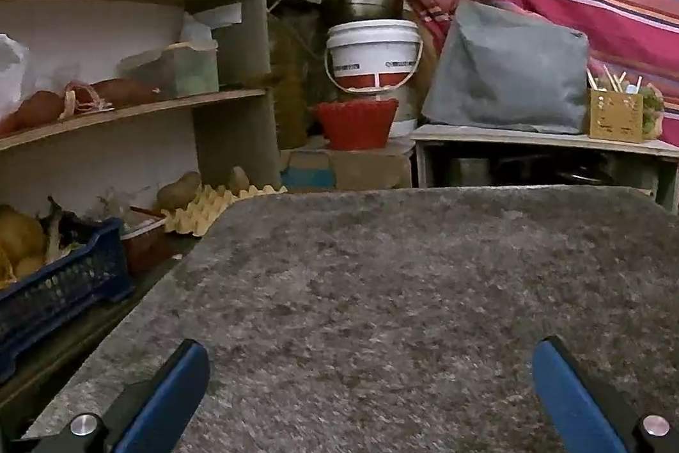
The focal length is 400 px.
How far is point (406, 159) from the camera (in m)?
0.898
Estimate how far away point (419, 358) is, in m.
0.278
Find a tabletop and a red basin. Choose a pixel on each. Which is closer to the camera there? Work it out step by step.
Tabletop: at (401, 337), depth: about 30.4 cm
Red basin: at (356, 123), depth: about 98.1 cm
Compare the depths: 30.4 < 98.1
Closer: tabletop
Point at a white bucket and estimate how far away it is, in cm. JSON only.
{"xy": [373, 55], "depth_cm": 109.7}
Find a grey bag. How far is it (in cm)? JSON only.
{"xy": [506, 78], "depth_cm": 96.4}
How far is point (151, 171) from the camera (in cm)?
87.9
